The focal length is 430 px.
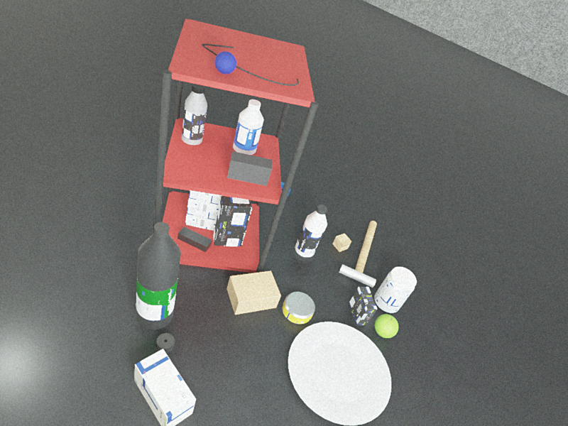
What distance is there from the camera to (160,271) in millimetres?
884

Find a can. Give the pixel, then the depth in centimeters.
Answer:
(298, 307), 114.0 centimeters

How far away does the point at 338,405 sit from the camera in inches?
39.47

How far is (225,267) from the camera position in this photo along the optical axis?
47.62 inches

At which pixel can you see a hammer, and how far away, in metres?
(362, 260), 1.344 metres

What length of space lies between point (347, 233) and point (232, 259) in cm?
43.2

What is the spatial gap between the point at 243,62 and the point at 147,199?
0.607 meters

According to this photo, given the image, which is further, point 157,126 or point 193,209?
point 157,126

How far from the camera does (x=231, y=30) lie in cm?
103.1

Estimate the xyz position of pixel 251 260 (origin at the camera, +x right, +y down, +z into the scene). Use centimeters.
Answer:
(-9.4, 13.9, 124.7)

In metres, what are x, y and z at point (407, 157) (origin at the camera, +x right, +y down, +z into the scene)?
(0.557, -0.251, 1.930)

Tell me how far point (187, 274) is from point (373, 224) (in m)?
0.668

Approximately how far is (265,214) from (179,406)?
70.5 cm

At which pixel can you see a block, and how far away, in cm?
(250, 168), 103.8 cm

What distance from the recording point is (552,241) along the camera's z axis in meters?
1.732

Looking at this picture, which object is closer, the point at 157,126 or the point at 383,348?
the point at 383,348

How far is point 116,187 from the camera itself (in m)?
1.344

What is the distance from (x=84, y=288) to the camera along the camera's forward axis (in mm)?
1065

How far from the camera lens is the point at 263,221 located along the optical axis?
139.7 centimetres

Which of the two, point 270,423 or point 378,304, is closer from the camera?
point 270,423
